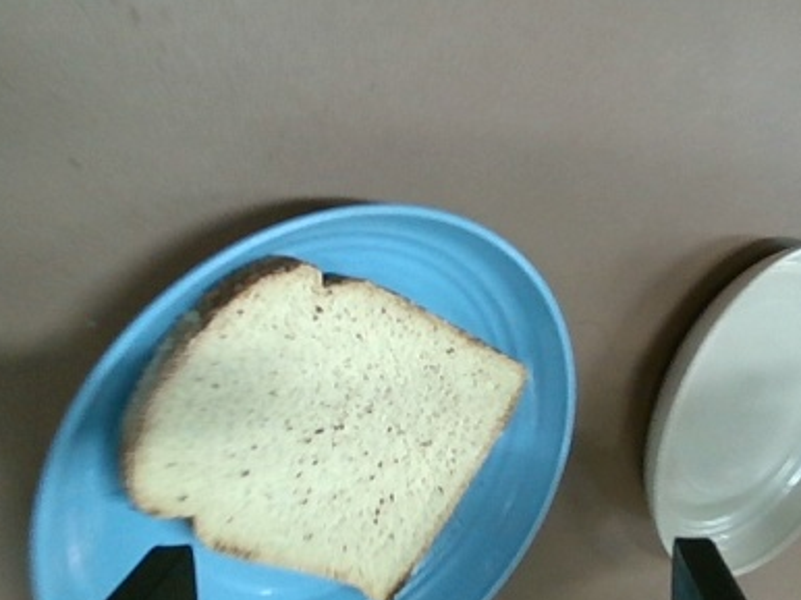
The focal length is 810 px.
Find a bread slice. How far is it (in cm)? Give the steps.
Position in the image: (314, 418)
Opposite edges: (242, 555), (383, 290)
Size in pixels = √((383 - 242)² + (555 - 290)²) = 300 px
Real size ≈ 10.3 cm
Depth = focal length · real size / size in pixels = 810 · 10.3 / 300 = 27.8 cm
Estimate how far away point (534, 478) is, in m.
0.353
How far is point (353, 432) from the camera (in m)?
0.284
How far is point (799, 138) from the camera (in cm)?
42.9
